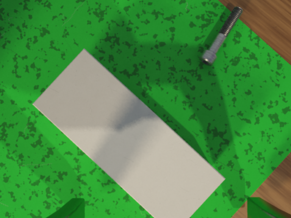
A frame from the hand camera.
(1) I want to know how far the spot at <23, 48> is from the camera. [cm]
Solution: 15.3 cm
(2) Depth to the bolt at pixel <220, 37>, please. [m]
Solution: 0.144 m
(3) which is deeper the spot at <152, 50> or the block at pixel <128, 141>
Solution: the spot at <152, 50>
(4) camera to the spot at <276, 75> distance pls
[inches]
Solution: 5.9 in
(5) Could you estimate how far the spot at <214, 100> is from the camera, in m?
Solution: 0.151 m
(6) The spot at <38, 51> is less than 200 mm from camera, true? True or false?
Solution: true
